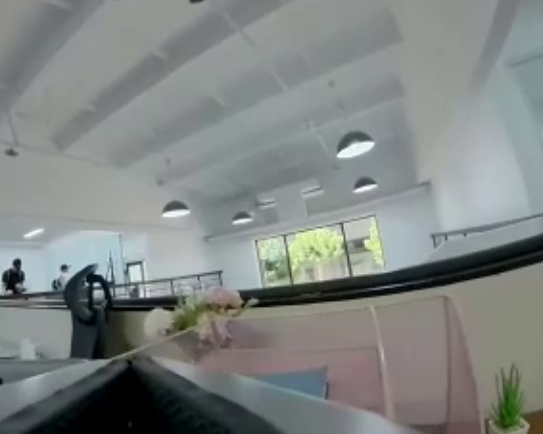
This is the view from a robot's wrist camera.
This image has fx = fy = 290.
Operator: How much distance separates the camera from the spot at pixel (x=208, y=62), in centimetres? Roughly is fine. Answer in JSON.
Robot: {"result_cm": 340}
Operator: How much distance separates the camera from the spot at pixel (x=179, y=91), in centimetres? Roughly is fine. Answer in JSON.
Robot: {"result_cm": 376}
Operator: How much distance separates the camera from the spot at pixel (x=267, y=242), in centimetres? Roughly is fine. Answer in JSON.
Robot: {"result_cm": 608}
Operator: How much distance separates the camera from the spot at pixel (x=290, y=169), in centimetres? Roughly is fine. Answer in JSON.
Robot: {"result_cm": 629}
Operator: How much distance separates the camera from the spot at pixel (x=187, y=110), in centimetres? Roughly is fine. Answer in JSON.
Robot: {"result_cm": 425}
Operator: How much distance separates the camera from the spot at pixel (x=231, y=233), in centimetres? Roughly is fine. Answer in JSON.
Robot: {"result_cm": 601}
